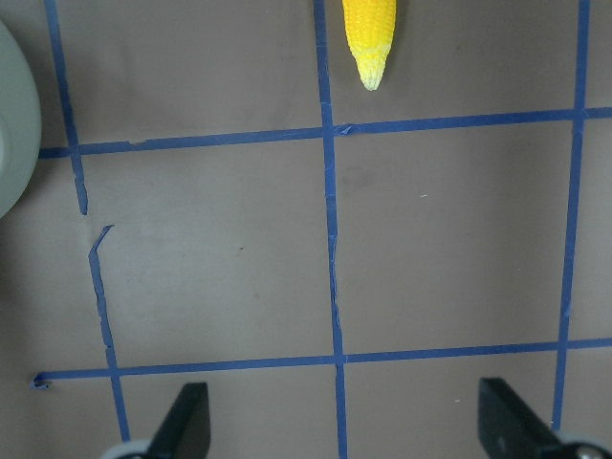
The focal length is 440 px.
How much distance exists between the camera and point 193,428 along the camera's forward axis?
5.00 inches

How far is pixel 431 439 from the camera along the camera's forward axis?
19.85 inches

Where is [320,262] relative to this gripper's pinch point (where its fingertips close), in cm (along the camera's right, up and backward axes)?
(0.2, 2.6, -29.4)

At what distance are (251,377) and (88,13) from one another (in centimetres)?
39.1

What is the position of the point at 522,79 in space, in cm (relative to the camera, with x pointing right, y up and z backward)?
(19.9, 14.0, -41.0)

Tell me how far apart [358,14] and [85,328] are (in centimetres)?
41.0

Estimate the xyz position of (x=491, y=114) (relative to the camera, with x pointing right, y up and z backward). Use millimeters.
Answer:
(174, 110, -418)

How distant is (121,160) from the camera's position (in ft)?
1.410

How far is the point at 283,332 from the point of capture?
0.473 meters

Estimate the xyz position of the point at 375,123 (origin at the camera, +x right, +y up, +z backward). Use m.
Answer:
(0.064, 0.102, -0.420)

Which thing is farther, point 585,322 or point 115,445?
point 115,445

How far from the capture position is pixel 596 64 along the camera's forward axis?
0.406 m

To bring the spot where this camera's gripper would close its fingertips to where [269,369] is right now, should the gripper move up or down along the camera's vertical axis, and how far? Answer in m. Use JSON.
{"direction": "down", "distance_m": 0.093}

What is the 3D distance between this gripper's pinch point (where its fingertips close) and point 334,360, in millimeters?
331

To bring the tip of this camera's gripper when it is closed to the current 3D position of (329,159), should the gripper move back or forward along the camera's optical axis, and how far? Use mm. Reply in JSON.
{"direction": "forward", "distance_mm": 268}

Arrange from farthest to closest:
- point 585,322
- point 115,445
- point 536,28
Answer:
point 115,445 → point 585,322 → point 536,28

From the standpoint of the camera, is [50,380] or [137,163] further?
[50,380]

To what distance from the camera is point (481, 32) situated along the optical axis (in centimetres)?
40.0

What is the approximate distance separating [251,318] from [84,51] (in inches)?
11.92

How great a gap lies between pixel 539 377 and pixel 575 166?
0.753 feet

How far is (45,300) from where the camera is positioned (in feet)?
1.527

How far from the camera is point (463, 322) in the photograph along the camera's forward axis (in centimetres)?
46.9

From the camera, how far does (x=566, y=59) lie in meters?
0.405

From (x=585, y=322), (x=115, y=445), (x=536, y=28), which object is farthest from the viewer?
(x=115, y=445)

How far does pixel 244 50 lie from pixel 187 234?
0.608 feet

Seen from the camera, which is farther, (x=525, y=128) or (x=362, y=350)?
(x=362, y=350)

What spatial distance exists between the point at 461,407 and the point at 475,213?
0.221 meters
